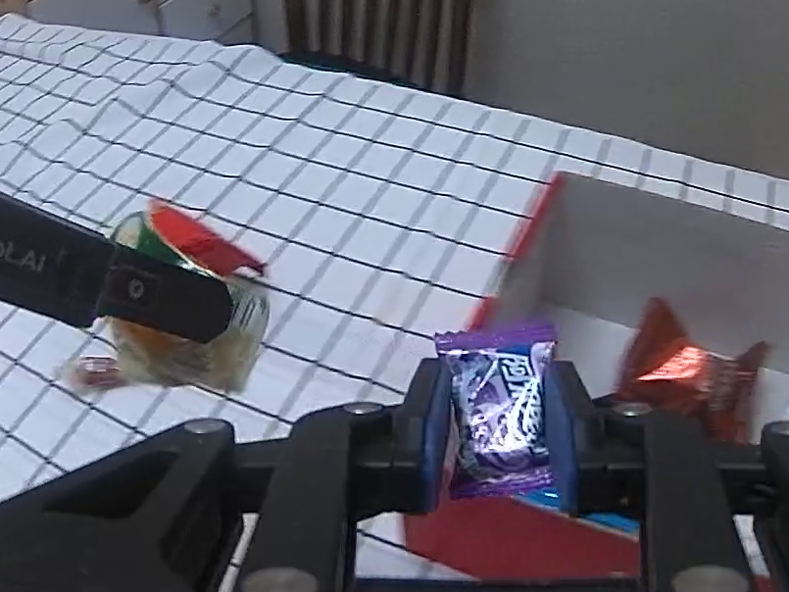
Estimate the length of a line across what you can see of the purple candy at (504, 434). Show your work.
True size ~ 3.1 cm
Edges: (495, 331), (510, 493)
Size in the image = sqrt((510 - 495)**2 + (493 - 331)**2) = 163 px
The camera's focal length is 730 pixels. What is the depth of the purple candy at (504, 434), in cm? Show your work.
Distance from the camera = focal length * true size / size in the image = 730 * 3.1 / 163 = 13.9 cm
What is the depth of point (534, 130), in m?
0.660
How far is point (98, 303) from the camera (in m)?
0.138
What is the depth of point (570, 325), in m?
0.473
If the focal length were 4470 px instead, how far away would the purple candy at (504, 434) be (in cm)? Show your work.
Distance from the camera = focal length * true size / size in the image = 4470 * 3.1 / 163 = 85.0 cm
